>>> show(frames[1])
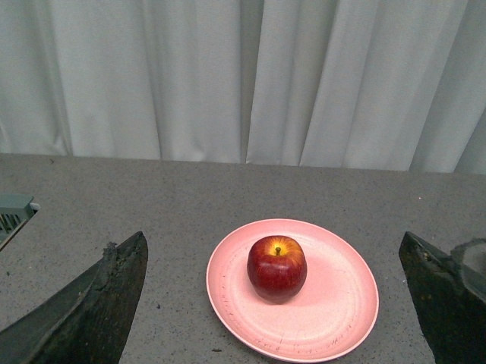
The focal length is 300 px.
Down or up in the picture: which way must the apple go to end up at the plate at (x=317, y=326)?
down
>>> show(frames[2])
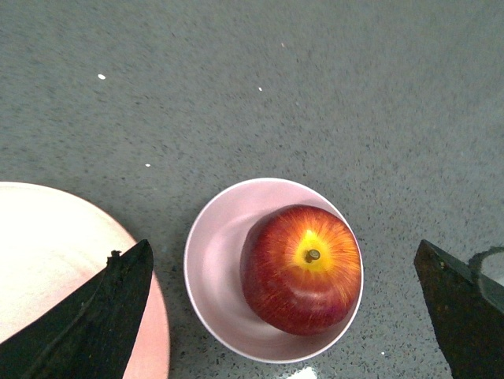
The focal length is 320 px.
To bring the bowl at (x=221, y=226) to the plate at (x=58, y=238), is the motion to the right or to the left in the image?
left
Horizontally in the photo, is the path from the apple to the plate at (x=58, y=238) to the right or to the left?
left
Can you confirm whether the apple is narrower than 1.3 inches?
nope
